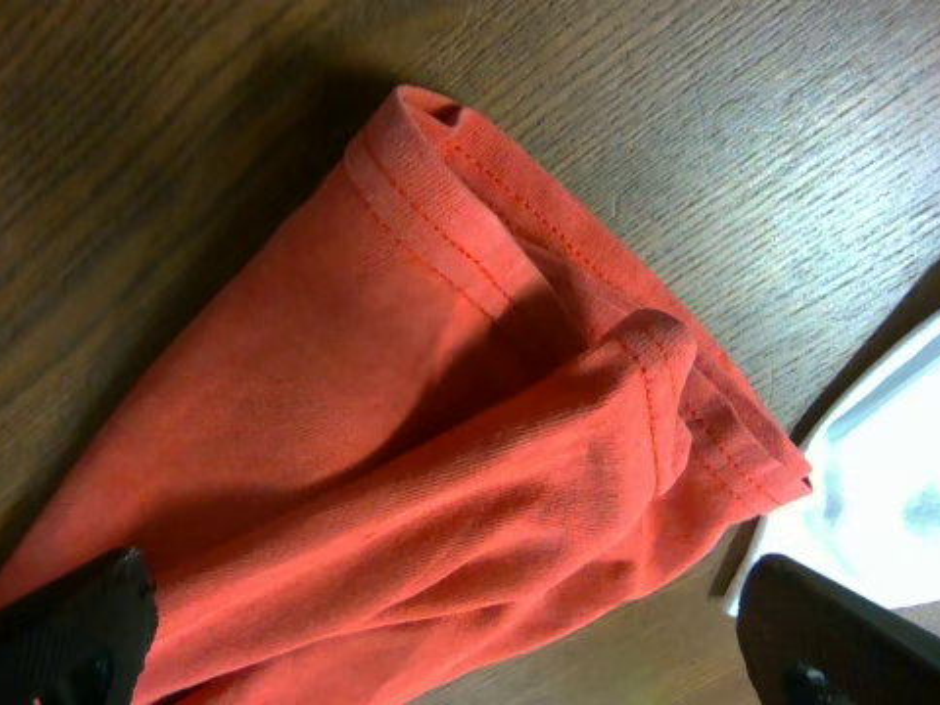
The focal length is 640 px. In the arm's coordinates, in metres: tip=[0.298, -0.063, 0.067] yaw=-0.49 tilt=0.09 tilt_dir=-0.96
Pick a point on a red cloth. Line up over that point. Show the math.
Red cloth: pixel (445, 439)
Spot straight below the gripper: (426, 387)
Offset right in the image ≈ 0.004 m
Offset up in the image ≈ -0.012 m
Image right, in the arm's axes = (cos(yaw), sin(yaw)) = (cos(-0.49), sin(-0.49)) = (0.882, -0.471)
Image up, in the arm's axes = (-sin(yaw), cos(yaw)) = (0.471, 0.882)
Move = offset right × image right + offset up × image up = 0.004 × (0.882, -0.471) + (-0.012) × (0.471, 0.882) = (-0.002, -0.012) m
Target = tip + move = (0.298, -0.063) + (-0.002, -0.012) = (0.296, -0.075) m
Distance to move = √((-0.002)² + (-0.012)²) = 0.012 m
Lined up to begin with (within 0.02 m)? 0.012 < 0.02, so yes
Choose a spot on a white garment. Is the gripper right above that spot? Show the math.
White garment: pixel (937, 517)
Spot straight below the gripper: (426, 387)
Offset right in the image ≈ 0.158 m
Offset up in the image ≈ -0.060 m
Image right, in the arm's axes = (cos(yaw), sin(yaw)) = (cos(-0.49), sin(-0.49)) = (0.882, -0.471)
Image up, in the arm's axes = (-sin(yaw), cos(yaw)) = (0.471, 0.882)
Move = offset right × image right + offset up × image up = 0.158 × (0.882, -0.471) + (-0.060) × (0.471, 0.882) = (0.111, -0.127) m
Target = tip + move = (0.298, -0.063) + (0.111, -0.127) = (0.409, -0.190) m
Distance to move = √(0.111² + (-0.127)²) = 0.169 m
Lined up (within 0.02 m)? 0.169 ≥ 0.02, so no
